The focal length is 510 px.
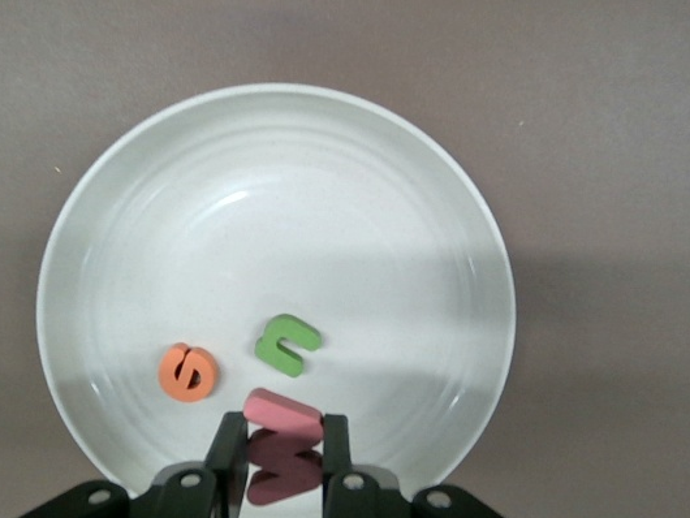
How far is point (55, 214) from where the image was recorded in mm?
218

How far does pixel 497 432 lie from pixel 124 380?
180 mm

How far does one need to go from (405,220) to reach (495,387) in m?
0.083

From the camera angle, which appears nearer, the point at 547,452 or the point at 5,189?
the point at 5,189

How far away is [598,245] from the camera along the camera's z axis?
24.0 cm

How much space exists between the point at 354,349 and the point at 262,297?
0.160 feet

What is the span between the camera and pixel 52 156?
0.214 metres

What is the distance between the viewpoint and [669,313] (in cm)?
24.8

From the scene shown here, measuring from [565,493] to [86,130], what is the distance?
28.8 cm

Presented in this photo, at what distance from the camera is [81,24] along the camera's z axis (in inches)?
8.16

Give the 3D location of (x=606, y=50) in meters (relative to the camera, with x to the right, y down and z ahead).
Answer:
(0.115, -0.092, 0.227)

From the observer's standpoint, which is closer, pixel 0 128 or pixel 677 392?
pixel 0 128

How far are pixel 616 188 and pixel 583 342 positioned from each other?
0.074m

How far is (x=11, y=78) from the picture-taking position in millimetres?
208

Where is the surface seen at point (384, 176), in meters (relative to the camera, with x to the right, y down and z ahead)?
(0.017, -0.035, 0.217)

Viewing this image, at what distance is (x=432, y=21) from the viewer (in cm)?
21.9

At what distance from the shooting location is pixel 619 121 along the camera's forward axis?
23.2 cm

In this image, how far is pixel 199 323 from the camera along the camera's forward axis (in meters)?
0.225

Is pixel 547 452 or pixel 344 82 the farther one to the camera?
pixel 547 452

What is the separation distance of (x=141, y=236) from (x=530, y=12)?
0.638 ft

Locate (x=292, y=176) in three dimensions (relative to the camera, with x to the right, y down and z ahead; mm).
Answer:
(-23, -36, 218)
